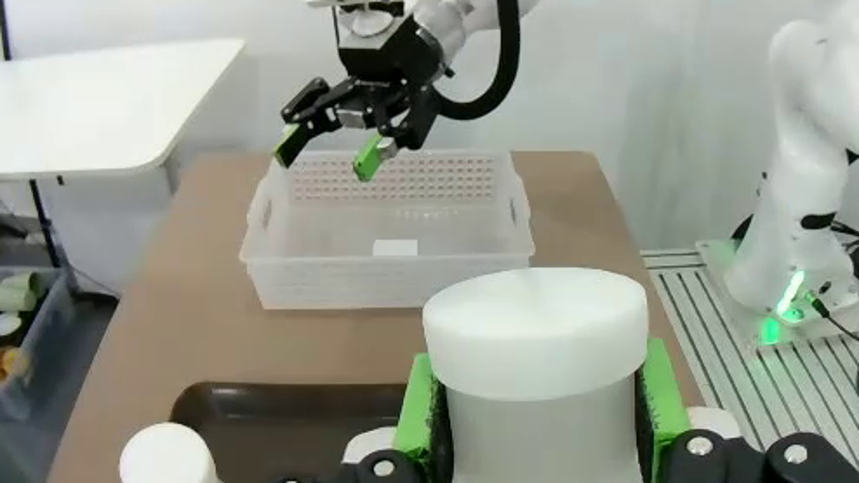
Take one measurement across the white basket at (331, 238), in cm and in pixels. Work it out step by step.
True size ≈ 28.5 cm
Opposite edges: (247, 230), (529, 230)
Size in pixels = 529 - 247 = 282 px
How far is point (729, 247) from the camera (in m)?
0.95
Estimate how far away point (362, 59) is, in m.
0.55
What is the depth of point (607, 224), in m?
0.77
